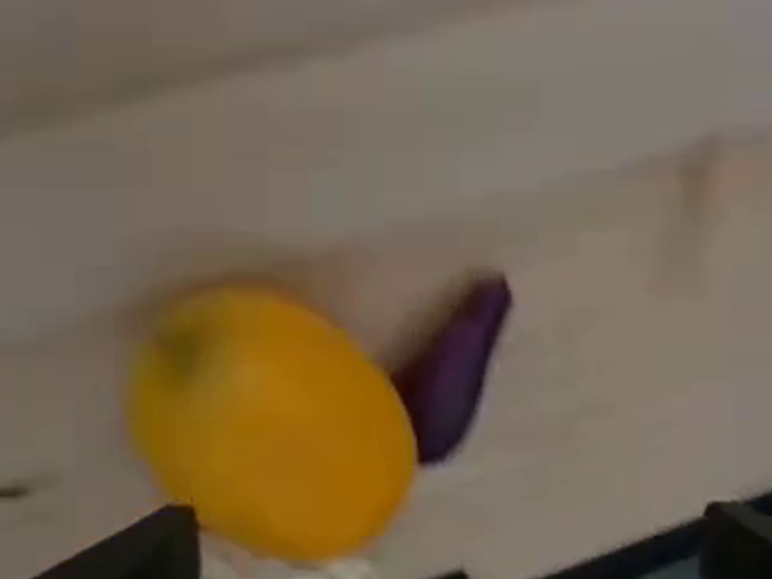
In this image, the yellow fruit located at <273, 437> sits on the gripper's left.
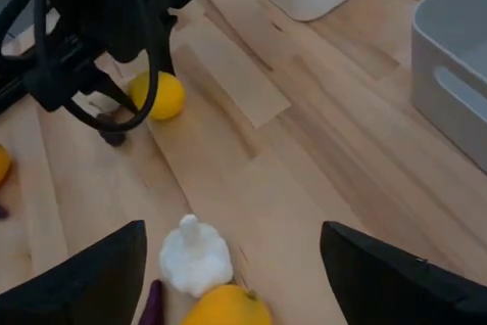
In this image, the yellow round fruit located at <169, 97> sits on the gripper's left.
